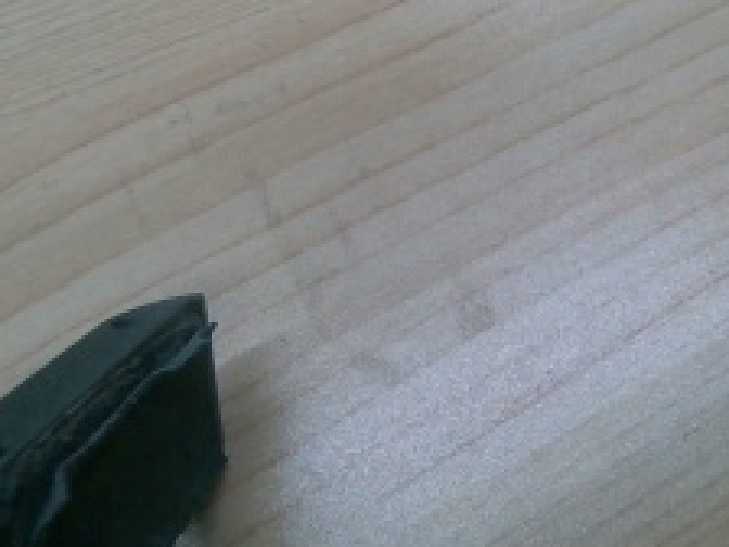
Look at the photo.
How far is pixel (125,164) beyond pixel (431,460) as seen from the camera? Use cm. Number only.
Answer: 2.7
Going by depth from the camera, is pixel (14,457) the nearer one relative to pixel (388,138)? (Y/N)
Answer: Y
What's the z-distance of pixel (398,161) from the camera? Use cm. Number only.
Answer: 11.9
